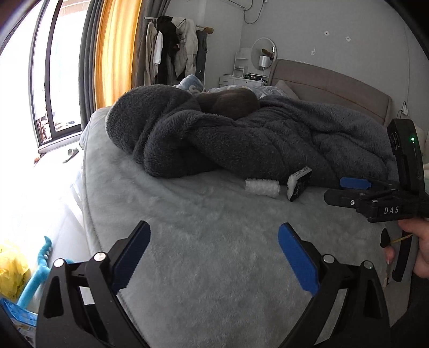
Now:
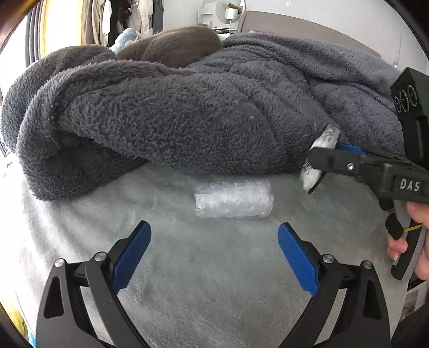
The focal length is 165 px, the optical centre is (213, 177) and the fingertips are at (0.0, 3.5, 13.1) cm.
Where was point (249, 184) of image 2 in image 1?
[269, 180]
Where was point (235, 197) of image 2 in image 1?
[263, 184]
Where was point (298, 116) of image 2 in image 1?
[297, 153]
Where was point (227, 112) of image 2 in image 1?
[262, 148]
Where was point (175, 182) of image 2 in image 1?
[231, 179]
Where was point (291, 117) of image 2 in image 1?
[293, 153]
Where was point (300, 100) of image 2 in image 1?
[299, 145]
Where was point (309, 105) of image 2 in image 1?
[305, 147]
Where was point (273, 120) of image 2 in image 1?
[283, 155]
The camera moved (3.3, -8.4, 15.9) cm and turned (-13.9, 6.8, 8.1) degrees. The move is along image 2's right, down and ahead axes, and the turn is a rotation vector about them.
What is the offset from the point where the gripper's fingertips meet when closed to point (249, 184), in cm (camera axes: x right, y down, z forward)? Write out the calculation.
In image 1: (269, 180)
Lens distortion: small
With the camera's turn undone = (269, 180) rotated by (13.9, -6.8, -8.1) degrees = (246, 133)
Parallax in y = 133 - 184 = -51 px
Pixels from centre = 133 - 177 = -44 px
Depth = (focal length * move down - pixels from centre * move ahead) / parallax = (165 * (-8.4) - (-44) * 15.9) / (-51) = (-1386 - (-699.6)) / (-51) = -686.4 / (-51) = 13.5 cm
Right of the camera = (x - centre x) * depth / focal length = (249 - 213) * 13.5 / 165 = 2.9 cm
Down from the camera = (y - centre y) * depth / focal length = (184 - 177) * 13.5 / 165 = 0.6 cm
From the fingertips = (right, down, depth) - fingertips = (2.9, 0.6, 13.5) - (0.0, 3.5, 13.1) = (2.9, -2.9, 0.4) cm
Between the fingers? no
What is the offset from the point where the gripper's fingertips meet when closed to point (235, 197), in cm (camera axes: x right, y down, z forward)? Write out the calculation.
In image 1: (263, 184)
Lens distortion: small
With the camera's turn undone = (263, 184) rotated by (13.9, -6.8, -8.1) degrees = (241, 138)
Parallax in y = 138 - 197 = -59 px
Pixels from centre = 138 - 177 = -39 px
Depth = (focal length * move down - pixels from centre * move ahead) / parallax = (165 * (-8.4) - (-39) * 15.9) / (-59) = (-1386 - (-620.1)) / (-59) = -765.9 / (-59) = 13.0 cm
Right of the camera = (x - centre x) * depth / focal length = (235 - 213) * 13.0 / 165 = 1.7 cm
Down from the camera = (y - centre y) * depth / focal length = (197 - 177) * 13.0 / 165 = 1.6 cm
From the fingertips = (right, down, depth) - fingertips = (1.7, 1.6, 13.0) - (0.0, 3.5, 13.1) = (1.7, -1.9, -0.1) cm
Between the fingers? maybe
